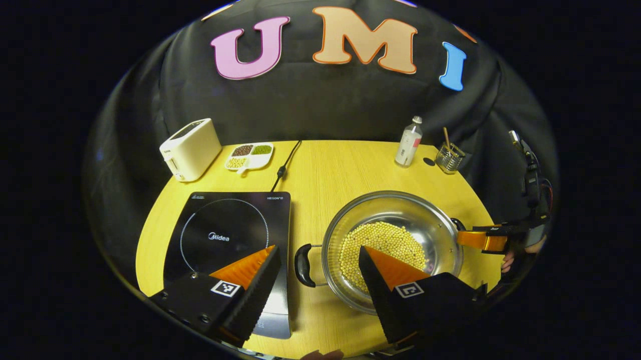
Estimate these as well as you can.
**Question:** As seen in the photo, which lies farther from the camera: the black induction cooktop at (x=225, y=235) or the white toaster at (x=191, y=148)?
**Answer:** The white toaster

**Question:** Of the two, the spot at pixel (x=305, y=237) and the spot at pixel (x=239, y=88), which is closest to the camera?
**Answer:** The spot at pixel (x=305, y=237)

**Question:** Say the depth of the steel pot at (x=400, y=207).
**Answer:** About 0.300 meters

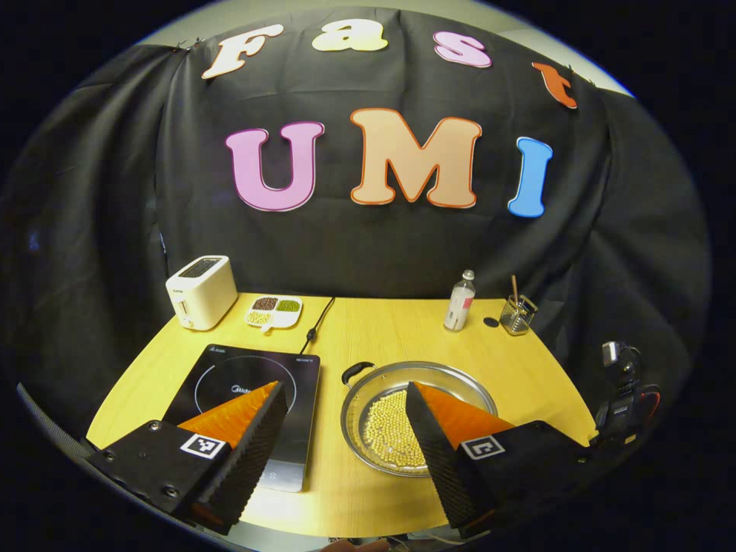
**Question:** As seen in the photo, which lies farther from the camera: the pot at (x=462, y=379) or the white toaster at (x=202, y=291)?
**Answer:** The white toaster

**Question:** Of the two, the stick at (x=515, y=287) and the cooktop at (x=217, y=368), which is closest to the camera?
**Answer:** The cooktop

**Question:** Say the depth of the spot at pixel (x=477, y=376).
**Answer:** About 0.492 meters

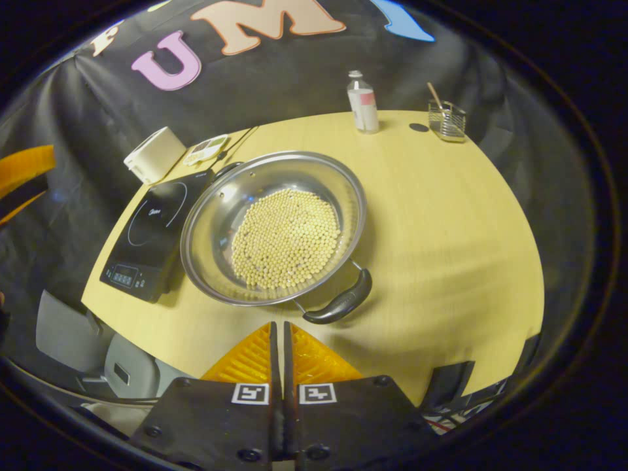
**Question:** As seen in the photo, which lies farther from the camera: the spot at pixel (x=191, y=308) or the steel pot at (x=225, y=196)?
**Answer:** The steel pot at (x=225, y=196)

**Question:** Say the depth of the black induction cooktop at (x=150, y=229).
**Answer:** About 0.339 meters

